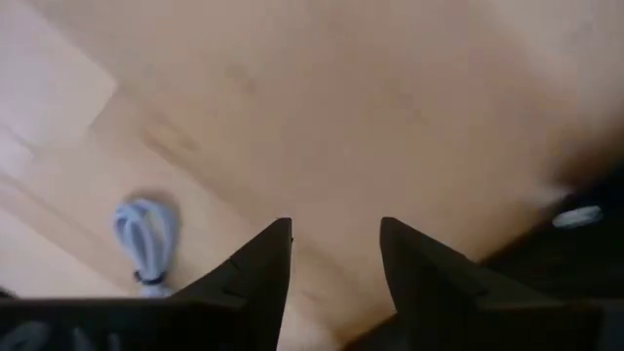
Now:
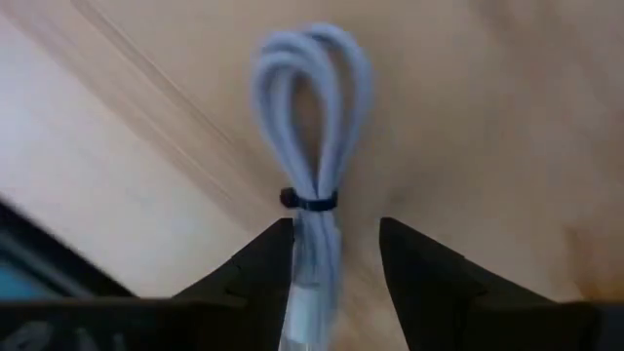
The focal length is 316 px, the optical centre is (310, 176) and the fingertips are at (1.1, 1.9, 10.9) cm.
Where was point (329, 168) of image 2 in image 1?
[154, 266]
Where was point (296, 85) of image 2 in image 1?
[133, 227]
